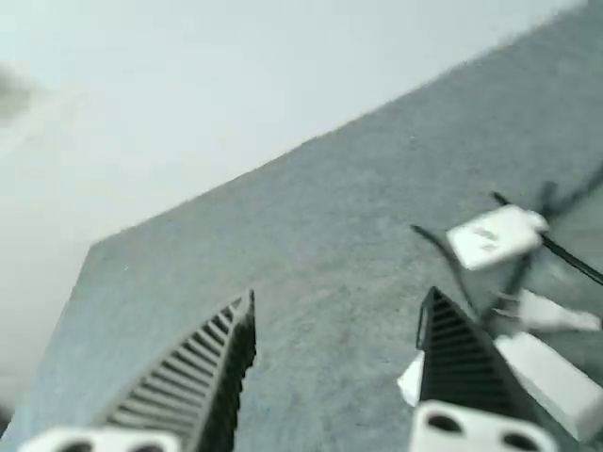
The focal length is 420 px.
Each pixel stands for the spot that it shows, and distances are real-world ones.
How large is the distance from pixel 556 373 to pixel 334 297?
17.0cm

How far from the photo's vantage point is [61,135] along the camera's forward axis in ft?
1.738

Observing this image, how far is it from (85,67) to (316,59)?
25.6 centimetres

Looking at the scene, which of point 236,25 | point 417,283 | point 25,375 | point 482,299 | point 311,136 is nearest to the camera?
point 482,299

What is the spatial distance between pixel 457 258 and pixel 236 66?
1.045 feet

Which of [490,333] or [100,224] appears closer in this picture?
[490,333]

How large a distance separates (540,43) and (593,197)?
8.57 inches

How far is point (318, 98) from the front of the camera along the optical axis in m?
0.502

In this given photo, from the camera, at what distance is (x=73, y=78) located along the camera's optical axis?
0.482 meters

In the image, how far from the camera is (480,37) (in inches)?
18.15

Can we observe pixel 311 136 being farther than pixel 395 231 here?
Yes

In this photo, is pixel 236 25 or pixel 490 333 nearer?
pixel 490 333

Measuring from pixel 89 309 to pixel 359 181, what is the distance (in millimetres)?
364

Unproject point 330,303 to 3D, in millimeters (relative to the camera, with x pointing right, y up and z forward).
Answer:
(25, -63, 349)

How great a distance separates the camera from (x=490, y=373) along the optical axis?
0.086 meters

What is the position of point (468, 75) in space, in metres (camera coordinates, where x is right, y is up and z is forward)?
(0.181, 0.161, 0.457)

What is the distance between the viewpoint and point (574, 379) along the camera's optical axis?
207mm

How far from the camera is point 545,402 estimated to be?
213 millimetres

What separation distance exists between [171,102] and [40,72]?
14.3 cm

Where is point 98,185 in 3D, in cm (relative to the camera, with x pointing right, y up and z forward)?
(-27.3, 5.7, 58.1)

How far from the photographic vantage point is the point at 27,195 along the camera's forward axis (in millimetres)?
591

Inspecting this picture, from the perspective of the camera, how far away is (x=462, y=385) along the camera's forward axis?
3.32 inches

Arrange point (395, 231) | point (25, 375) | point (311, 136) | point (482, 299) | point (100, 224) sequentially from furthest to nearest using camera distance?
point (25, 375), point (100, 224), point (311, 136), point (395, 231), point (482, 299)
